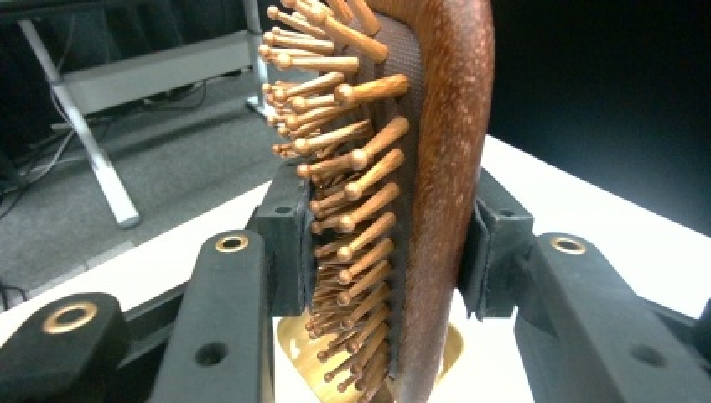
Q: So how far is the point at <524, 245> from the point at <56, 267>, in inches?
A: 56.7 inches
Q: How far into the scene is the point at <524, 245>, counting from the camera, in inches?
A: 3.2 inches
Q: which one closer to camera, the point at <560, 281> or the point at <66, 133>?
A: the point at <560, 281>
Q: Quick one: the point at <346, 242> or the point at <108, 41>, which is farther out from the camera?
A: the point at <108, 41>
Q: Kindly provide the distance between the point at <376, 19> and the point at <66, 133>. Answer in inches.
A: 80.4 inches
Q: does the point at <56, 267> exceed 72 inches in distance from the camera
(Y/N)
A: N
